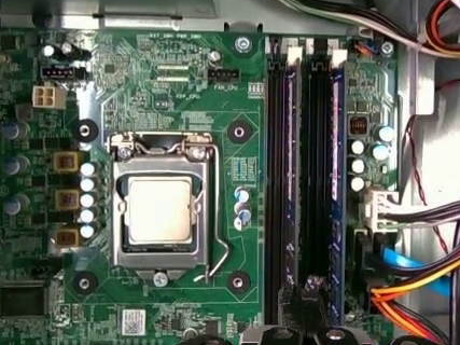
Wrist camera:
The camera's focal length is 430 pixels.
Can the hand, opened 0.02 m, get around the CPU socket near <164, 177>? No.
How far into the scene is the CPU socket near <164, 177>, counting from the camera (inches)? 8.1 in.
